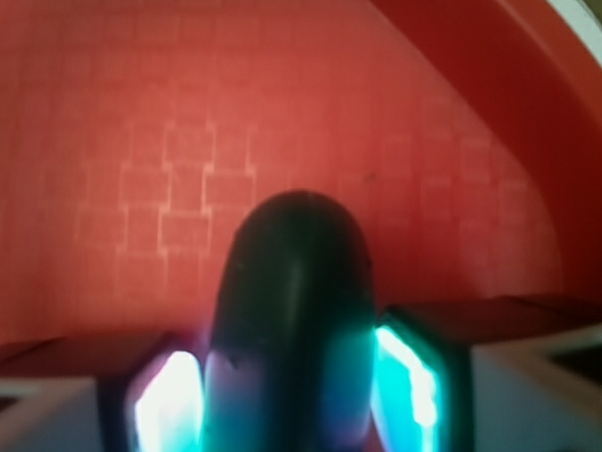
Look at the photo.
distance camera the surface at [74, 324]
a: 0.112 m
b: 0.074 m
b
In this picture, how far from the camera is the surface at [137, 87]?
a: 0.018 m
b: 0.029 m
c: 0.076 m
d: 0.047 m
c
What's the distance from my viewpoint to the surface at [406, 185]?
a: 0.050 m
b: 0.082 m
c: 0.134 m
d: 0.031 m
b
What's the distance from my viewpoint to the surface at [391, 69]?
a: 0.082 m
b: 0.157 m
c: 0.043 m
a
